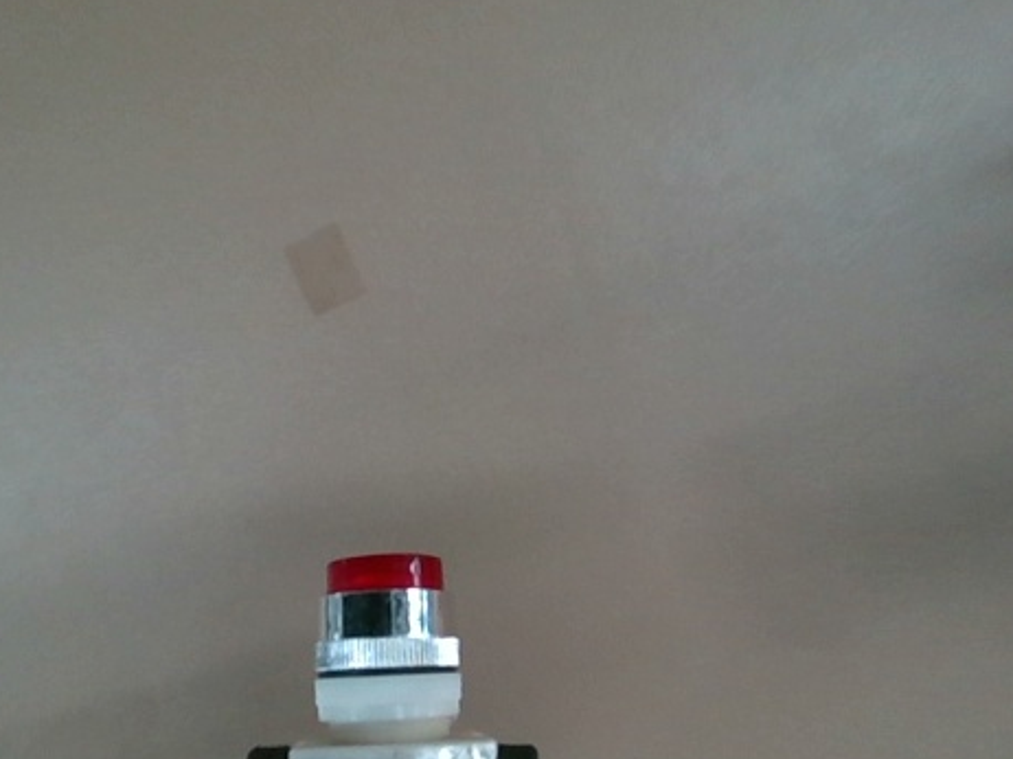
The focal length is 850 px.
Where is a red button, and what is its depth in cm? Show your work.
Pixel: (376, 571)
Opposite edges: (327, 575), (441, 570)
Span in pixels = √((441 - 327)² + (575 - 570)²) = 114 px
Real span ≈ 2.2 cm
Depth = focal length × real span / span in pixels = 850 × 2.2 / 114 = 16.4 cm
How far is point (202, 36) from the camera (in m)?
0.32
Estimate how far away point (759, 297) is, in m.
0.31
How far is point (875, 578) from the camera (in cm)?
32.0
